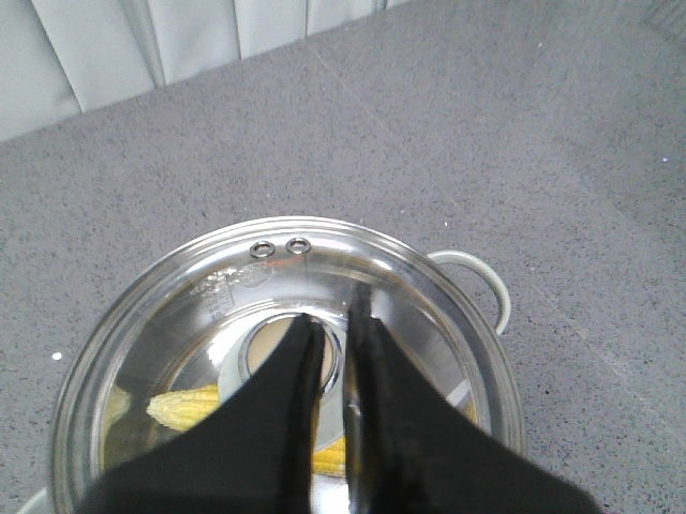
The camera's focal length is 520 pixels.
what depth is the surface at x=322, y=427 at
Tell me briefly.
0.250 m from the camera.
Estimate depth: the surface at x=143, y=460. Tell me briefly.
Close to 0.062 m.
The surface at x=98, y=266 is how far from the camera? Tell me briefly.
0.477 m or so.
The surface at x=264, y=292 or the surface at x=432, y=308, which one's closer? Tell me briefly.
The closer one is the surface at x=432, y=308.
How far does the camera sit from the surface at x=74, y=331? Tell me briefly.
Looks like 0.440 m.
